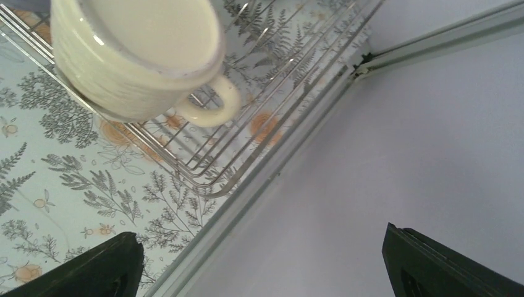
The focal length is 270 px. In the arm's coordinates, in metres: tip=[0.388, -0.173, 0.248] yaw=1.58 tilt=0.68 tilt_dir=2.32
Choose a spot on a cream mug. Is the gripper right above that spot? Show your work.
Cream mug: at (139, 49)
Spot straight below the gripper: (164, 181)
Gap right in the picture: about -0.036 m
Gap up in the picture: about 0.091 m
Picture right, in the arm's axes = (cos(yaw), sin(yaw)) = (cos(1.58), sin(1.58)) = (-0.009, 1.000)
Picture up, in the arm's axes = (-sin(yaw), cos(yaw)) = (-1.000, -0.009)
Move = gap right * picture right + gap up * picture up = -0.036 * (-0.009, 1.000) + 0.091 * (-1.000, -0.009) = (-0.091, -0.037) m
Target = tip + move = (0.388, -0.173) + (-0.091, -0.037) = (0.297, -0.210) m
Length of the move = sqrt((-0.091)^2 + (-0.037)^2) = 0.098 m
Lined up (within 0.02 m)? 0.098 >= 0.02, so no
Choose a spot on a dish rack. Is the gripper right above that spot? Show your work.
Dish rack: at (295, 38)
Spot straight below the gripper: (164, 181)
Gap right in the picture: about 0.181 m
Gap up in the picture: about 0.195 m
Picture right, in the arm's axes = (cos(yaw), sin(yaw)) = (cos(1.58), sin(1.58)) = (-0.009, 1.000)
Picture up, in the arm's axes = (-sin(yaw), cos(yaw)) = (-1.000, -0.009)
Move = gap right * picture right + gap up * picture up = 0.181 * (-0.009, 1.000) + 0.195 * (-1.000, -0.009) = (-0.197, 0.179) m
Target = tip + move = (0.388, -0.173) + (-0.197, 0.179) = (0.191, 0.006) m
Length of the move = sqrt((-0.197)^2 + 0.179^2) = 0.266 m
Lined up (within 0.02 m)? 0.266 >= 0.02, so no
